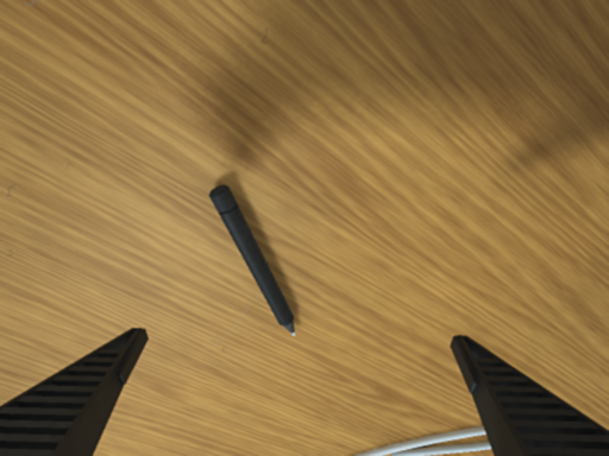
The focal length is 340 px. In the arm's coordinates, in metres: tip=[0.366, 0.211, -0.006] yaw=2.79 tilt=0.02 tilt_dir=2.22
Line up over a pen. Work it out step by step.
Pen: pixel (251, 254)
Going straight down, the gripper lands at: (300, 240)
Error right in the image ~ -0.024 m
Error up in the image ~ -0.002 m
Image right, in the arm's axes = (cos(yaw), sin(yaw)) = (cos(2.79), sin(2.79)) = (-0.939, 0.344)
Image up, in the arm's axes = (-sin(yaw), cos(yaw)) = (-0.344, -0.939)
Move = error right * image right + error up * image up = -0.024 * (-0.939, 0.344) + (-0.002) * (-0.344, -0.939) = (0.023, -0.006) m
Goal = tip + move = (0.366, 0.211) + (0.023, -0.006) = (0.389, 0.205) m
Distance to move = sqrt(0.023**2 + (-0.006)**2) = 0.024 m
Lined up already (within 0.02 m)? 0.024 >= 0.02, so no
